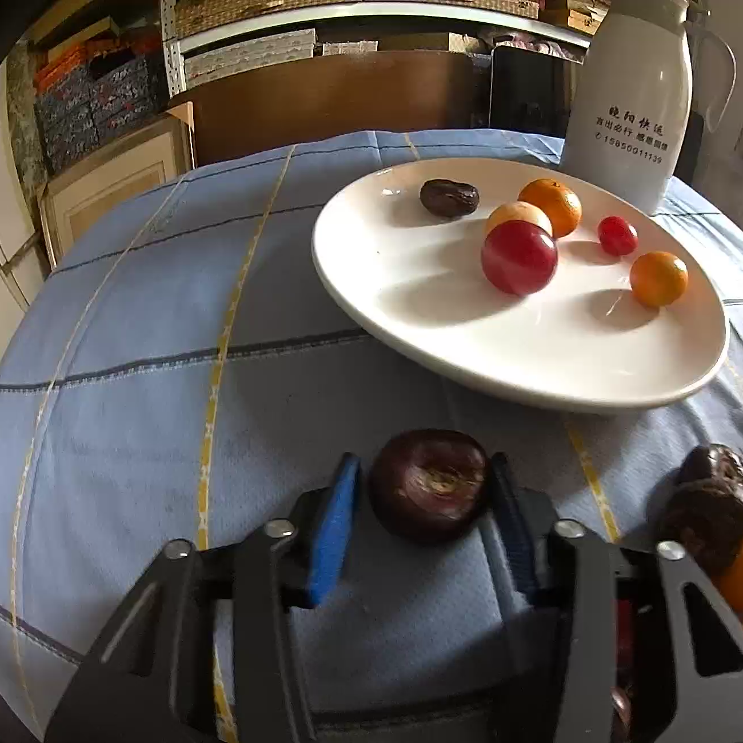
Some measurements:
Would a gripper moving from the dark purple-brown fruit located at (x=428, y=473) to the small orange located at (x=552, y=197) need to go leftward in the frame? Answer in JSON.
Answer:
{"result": "no"}
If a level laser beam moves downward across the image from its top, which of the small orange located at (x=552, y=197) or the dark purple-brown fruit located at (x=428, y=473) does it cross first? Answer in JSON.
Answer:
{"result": "the small orange"}
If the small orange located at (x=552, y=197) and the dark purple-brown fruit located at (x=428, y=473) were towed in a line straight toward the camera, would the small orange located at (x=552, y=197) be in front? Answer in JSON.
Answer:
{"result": "no"}
